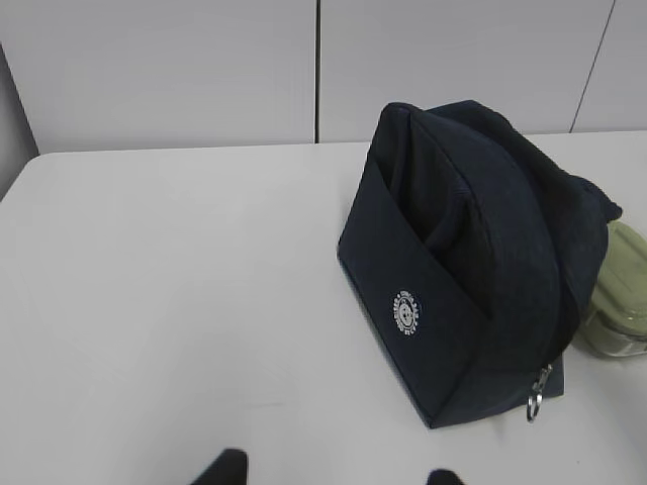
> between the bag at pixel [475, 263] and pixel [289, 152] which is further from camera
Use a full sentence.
Ranking the bag at pixel [475, 263] and pixel [289, 152] by depth, the farther comes out as pixel [289, 152].
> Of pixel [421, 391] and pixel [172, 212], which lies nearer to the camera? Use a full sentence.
Of pixel [172, 212] and pixel [421, 391], the one nearer the lens is pixel [421, 391].
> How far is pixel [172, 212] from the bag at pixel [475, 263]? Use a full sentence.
The real-world distance between pixel [172, 212] and the bag at pixel [475, 263] is approximately 37.4 centimeters.
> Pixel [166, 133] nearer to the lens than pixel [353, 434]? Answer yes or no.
No
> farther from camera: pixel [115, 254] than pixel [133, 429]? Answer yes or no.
Yes
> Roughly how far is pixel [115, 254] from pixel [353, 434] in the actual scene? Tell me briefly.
The straight-line distance between pixel [115, 254] and pixel [353, 434] is 31.0 centimeters.
